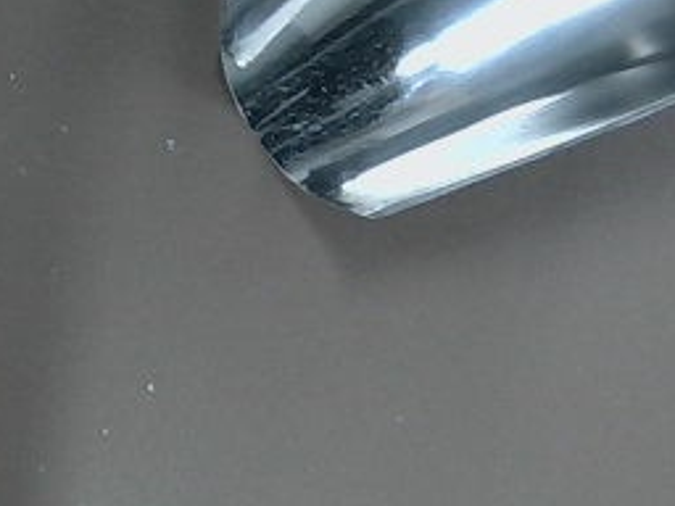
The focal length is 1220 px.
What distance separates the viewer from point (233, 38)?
30.8 cm

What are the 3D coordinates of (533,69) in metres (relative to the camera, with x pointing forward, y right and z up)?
(0.303, 0.048, 0.045)

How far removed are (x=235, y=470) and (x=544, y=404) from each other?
83mm

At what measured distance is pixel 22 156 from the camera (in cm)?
31.1

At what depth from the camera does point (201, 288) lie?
31.6cm

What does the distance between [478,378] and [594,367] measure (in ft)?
0.101

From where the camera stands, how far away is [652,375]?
327 millimetres

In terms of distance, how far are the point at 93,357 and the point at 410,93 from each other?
0.106m

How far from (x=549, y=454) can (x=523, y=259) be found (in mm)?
52

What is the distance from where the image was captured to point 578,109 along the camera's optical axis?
302 millimetres

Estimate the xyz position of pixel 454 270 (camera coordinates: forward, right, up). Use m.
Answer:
(0.322, 0.031, -0.004)

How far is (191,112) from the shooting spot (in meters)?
0.314

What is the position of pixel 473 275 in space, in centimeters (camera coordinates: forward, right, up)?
(32.3, 3.5, -0.6)

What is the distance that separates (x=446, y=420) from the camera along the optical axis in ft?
1.060

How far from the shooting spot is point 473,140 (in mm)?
306

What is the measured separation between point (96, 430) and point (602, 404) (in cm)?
13.3

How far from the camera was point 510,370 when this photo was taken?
32.4 centimetres
